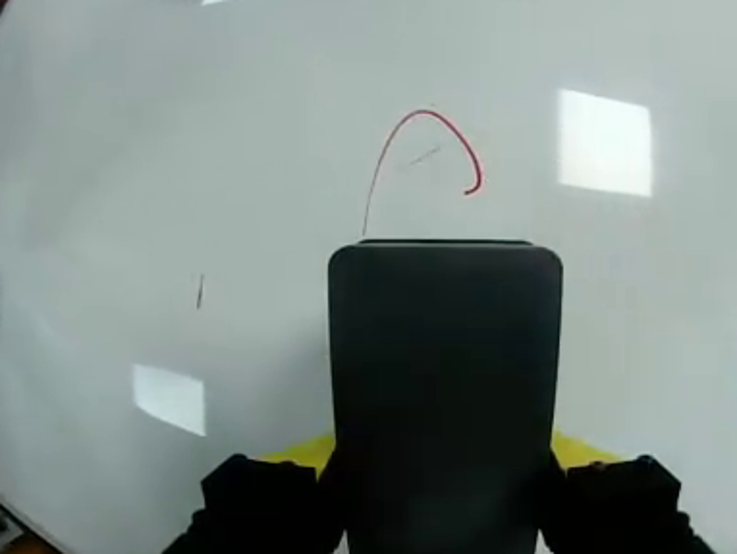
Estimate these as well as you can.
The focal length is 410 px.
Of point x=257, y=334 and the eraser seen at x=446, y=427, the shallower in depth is the eraser seen at x=446, y=427.
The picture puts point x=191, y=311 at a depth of 193 mm.
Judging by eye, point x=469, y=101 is 173 mm from the camera.
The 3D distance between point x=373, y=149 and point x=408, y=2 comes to 87 mm.
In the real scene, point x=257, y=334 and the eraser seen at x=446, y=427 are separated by 125 mm, point to point.
